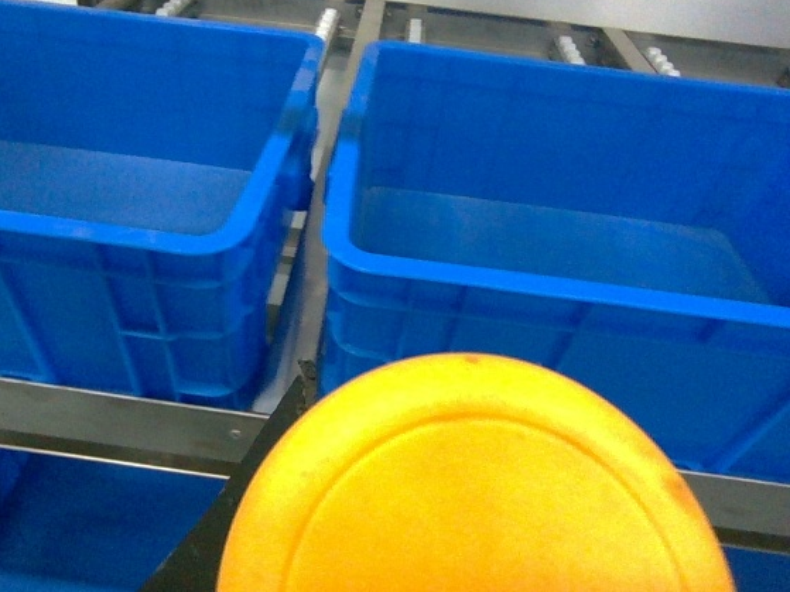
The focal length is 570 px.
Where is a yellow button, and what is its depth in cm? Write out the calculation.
Pixel: (465, 472)
Edges: (257, 473), (677, 473)
Size in pixels = 677 - 257 = 420 px
Physical size ≈ 5.8 cm
Depth = focal length * physical size / size in pixels = 570 * 5.8 / 420 = 7.9 cm
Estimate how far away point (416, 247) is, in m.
0.551
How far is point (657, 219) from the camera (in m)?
0.611
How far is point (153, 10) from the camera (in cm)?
106.0
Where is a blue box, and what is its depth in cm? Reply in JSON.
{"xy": [98, 168], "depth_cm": 60.3}
